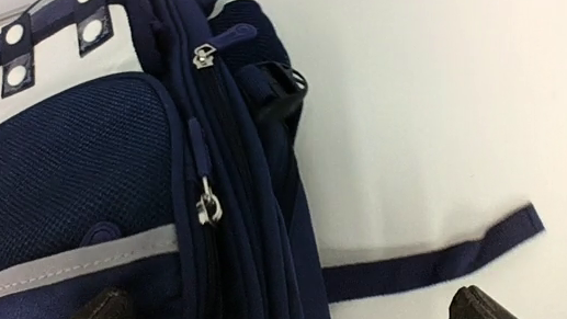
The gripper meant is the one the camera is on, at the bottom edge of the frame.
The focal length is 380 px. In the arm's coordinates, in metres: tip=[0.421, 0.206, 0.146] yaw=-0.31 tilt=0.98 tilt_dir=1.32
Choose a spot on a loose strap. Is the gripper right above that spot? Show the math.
Loose strap: pixel (438, 259)
Spot straight below the gripper: (323, 314)
Offset right in the image ≈ 0.077 m
Offset up in the image ≈ 0.031 m
Image right, in the arm's axes = (cos(yaw), sin(yaw)) = (cos(-0.31), sin(-0.31)) = (0.952, -0.305)
Image up, in the arm's axes = (-sin(yaw), cos(yaw)) = (0.305, 0.952)
Move = offset right × image right + offset up × image up = 0.077 × (0.952, -0.305) + 0.031 × (0.305, 0.952) = (0.083, 0.006) m
Target = tip + move = (0.421, 0.206) + (0.083, 0.006) = (0.504, 0.212) m
Length of the move = √(0.083² + 0.006²) = 0.083 m
Lined up (within 0.02 m)? 0.083 ≥ 0.02, so no
